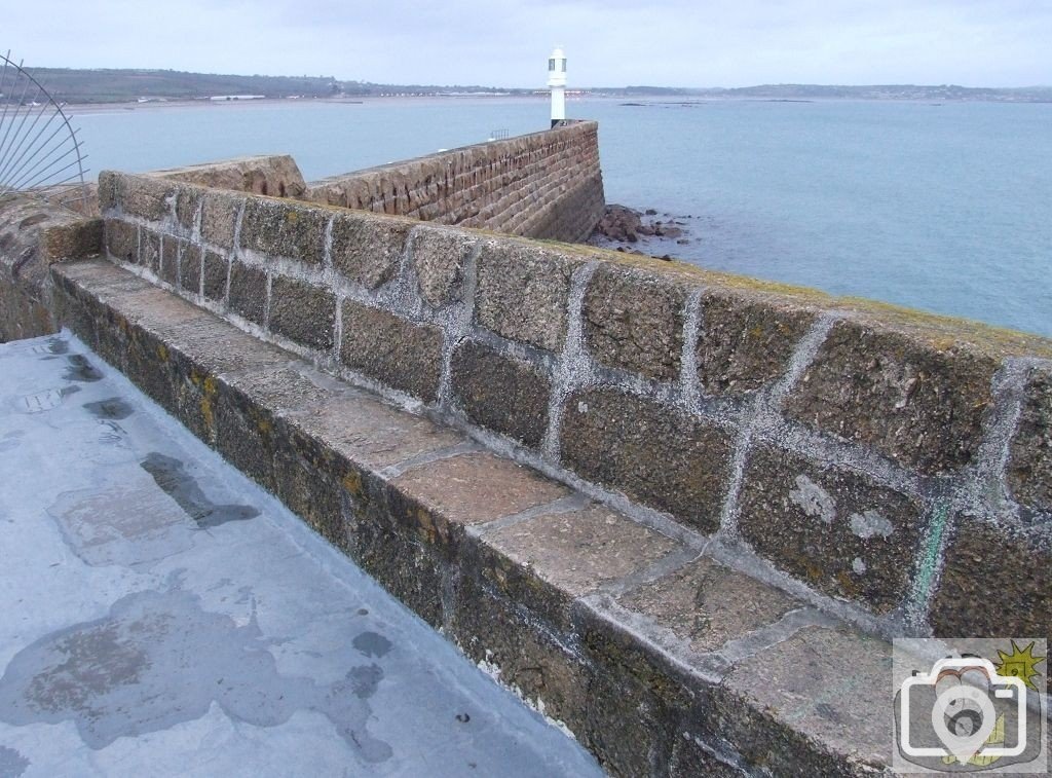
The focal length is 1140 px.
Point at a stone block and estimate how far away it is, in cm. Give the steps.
Pixel: (897, 395)
Endpoints: (804, 374), (981, 416)
Size in the image = √((981 − 804)² + (416 − 374)²) = 182 px
Actual size ≈ 50.0 cm
Distance = focal length × actual size / size in the image = 1140 × 50.0 / 182 = 313.2 cm
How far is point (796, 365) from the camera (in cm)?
321.6
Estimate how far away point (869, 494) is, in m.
3.16
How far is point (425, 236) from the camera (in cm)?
369.3
